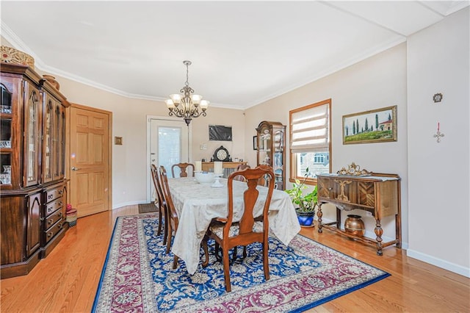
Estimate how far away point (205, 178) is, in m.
2.880
